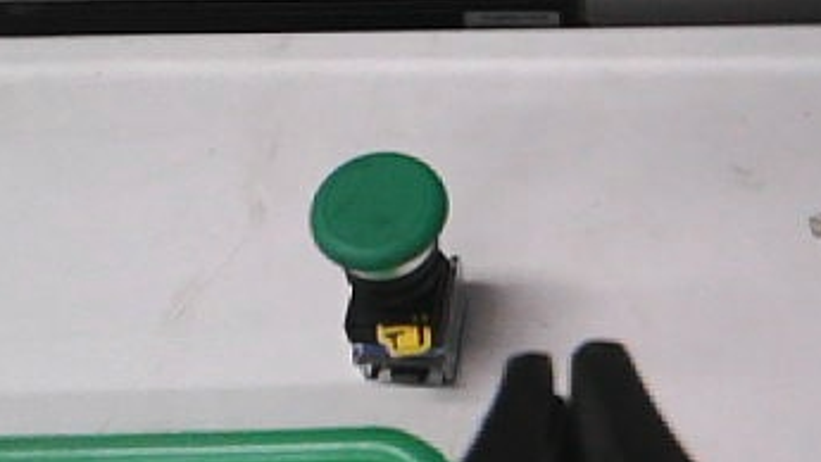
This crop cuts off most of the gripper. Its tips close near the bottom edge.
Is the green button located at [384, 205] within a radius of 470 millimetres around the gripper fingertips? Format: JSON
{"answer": true}
